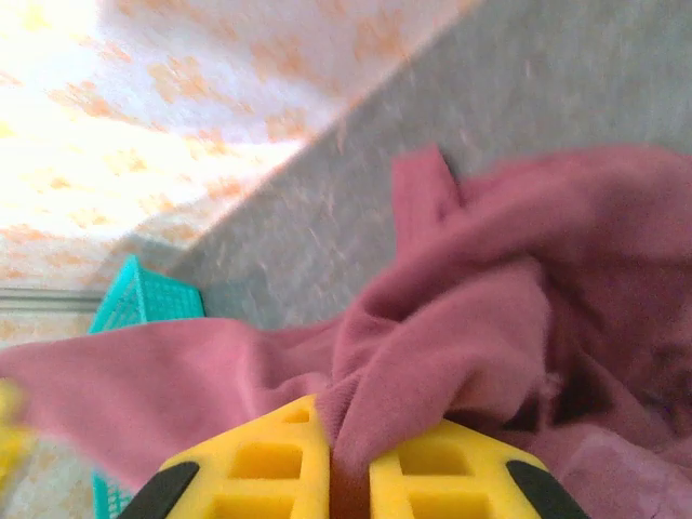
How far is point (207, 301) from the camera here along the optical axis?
2.078 ft

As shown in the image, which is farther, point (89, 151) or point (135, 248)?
point (135, 248)

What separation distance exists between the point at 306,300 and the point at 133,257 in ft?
0.901

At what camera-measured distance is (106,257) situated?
2.219 feet

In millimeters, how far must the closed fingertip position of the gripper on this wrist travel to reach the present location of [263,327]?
450

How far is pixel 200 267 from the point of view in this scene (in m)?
0.658

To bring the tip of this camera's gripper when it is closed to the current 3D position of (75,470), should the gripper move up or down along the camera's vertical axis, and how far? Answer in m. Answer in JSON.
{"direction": "down", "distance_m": 0.319}

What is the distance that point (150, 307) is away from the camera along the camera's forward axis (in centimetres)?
55.3

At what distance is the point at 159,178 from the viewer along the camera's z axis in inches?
20.32

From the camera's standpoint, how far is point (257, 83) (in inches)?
16.18

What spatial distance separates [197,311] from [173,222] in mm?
136

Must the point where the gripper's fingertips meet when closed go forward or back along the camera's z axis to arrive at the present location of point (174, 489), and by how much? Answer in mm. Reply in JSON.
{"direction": "back", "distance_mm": 36}

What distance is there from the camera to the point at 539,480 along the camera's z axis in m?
0.059

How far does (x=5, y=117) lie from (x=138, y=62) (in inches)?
5.64

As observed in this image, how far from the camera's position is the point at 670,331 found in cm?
20.8

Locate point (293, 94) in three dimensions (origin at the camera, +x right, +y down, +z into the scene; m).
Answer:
(-0.058, -0.165, 0.432)

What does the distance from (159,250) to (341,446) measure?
695 millimetres

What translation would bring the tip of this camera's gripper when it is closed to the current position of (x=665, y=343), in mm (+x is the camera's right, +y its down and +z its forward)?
(157, 8, 116)

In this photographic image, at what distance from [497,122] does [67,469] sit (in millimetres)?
814

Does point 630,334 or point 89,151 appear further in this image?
point 89,151

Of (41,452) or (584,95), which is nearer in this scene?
(584,95)

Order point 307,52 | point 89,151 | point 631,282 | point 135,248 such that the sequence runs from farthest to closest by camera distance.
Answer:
point 135,248 → point 89,151 → point 307,52 → point 631,282

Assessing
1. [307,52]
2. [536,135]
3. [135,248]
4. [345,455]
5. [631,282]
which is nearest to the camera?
[345,455]

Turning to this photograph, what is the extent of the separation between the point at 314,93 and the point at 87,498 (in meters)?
0.734

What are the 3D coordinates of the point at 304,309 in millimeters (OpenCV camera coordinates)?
(-52, 60, 474)

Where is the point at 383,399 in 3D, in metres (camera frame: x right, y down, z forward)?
(0.006, 0.024, 0.072)

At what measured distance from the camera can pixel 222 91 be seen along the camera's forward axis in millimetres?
410
